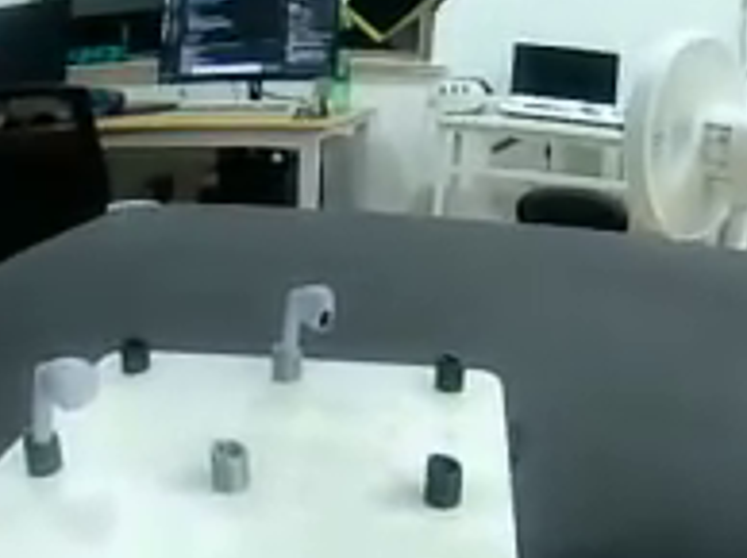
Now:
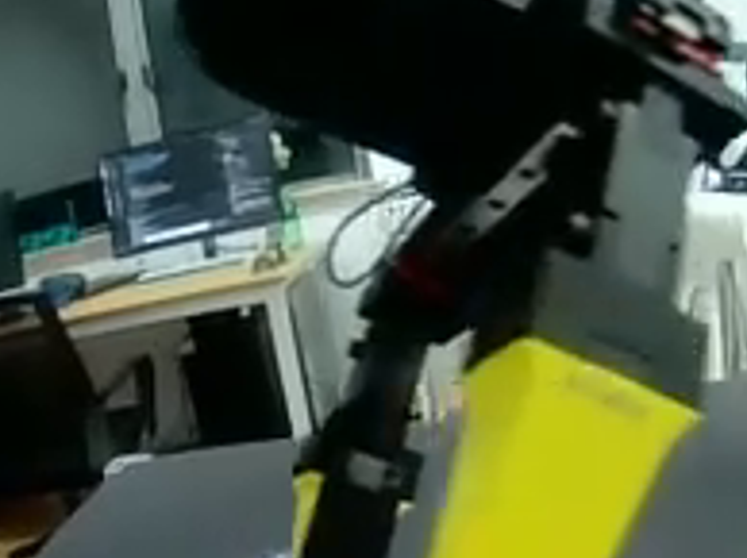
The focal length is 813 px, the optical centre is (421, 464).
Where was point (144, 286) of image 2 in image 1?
[182, 113]
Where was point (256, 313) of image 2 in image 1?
[287, 160]
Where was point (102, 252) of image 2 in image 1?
[147, 76]
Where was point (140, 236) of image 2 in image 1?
[189, 66]
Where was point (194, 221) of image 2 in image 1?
[246, 61]
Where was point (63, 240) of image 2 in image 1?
[111, 59]
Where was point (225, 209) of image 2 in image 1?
[279, 56]
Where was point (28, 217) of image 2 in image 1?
[81, 32]
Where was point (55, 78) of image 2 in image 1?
out of view
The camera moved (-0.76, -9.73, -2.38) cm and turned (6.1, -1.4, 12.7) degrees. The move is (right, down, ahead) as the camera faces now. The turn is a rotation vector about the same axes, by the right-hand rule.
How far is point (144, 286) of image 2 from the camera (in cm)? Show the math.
Match in image 1: (182, 113)
Lens distortion: too large to triangulate
Estimated depth ~ 230.4 cm
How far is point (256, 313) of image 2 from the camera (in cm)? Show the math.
Match in image 1: (287, 160)
Lens distortion: too large to triangulate
Estimated depth ~ 224.1 cm
